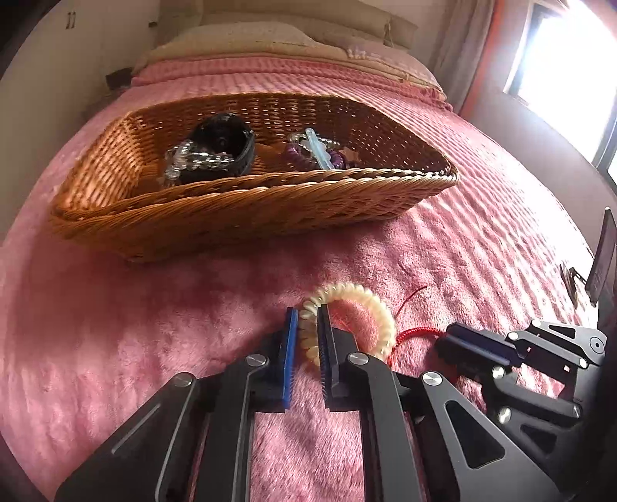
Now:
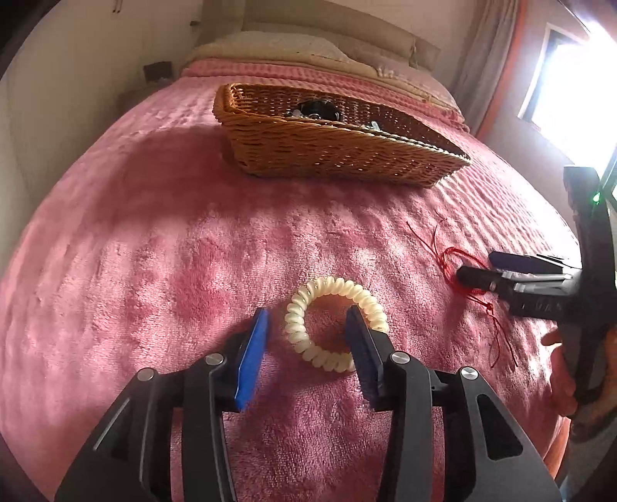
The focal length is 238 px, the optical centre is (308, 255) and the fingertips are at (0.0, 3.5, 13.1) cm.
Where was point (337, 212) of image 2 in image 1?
[231, 313]
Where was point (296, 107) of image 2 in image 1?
[193, 134]
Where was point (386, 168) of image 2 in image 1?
[314, 215]
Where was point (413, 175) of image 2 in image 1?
[365, 211]
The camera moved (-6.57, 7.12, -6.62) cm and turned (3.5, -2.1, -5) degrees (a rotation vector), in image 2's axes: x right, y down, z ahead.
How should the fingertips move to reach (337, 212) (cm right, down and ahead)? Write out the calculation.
Same point in image 1: (231, 313)
Lens distortion: small
Without the rotation = (231, 313) rotated by (-3.5, 2.1, 5) degrees = (234, 321)
Shift in y = 321 - 212 = 109 px
Pixels from centre = 321 - 255 = 66 px
Depth = (focal length * move down - pixels from centre * move ahead) / shift = (238 * 7.12 - 66 * (-6.62)) / 109 = (1694.56 - (-436.92)) / 109 = 2131.48 / 109 = 19.6 cm
Right of the camera = (x - centre x) * depth / focal length = (337 - 308) * 19.6 / 238 = 2.4 cm
Down from the camera = (y - centre y) * depth / focal length = (212 - 255) * 19.6 / 238 = -3.5 cm
Offset = (right, down, depth) - fingertips = (2.4, -3.5, 19.6) - (0.0, 3.5, 13.1) = (2.4, -7.0, 6.5) cm
Between the fingers? no
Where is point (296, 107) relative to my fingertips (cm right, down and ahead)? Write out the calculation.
Same point in image 1: (193, 134)
Lens distortion: too large to triangulate
Estimated depth: about 23.2 cm
Right of the camera: about -1.3 cm
Down from the camera: about -16.7 cm
Offset = (right, down, depth) - fingertips = (-1.3, -16.7, 23.2) - (0.0, 3.5, 13.1) = (-1.3, -20.2, 10.1) cm
Between the fingers? no
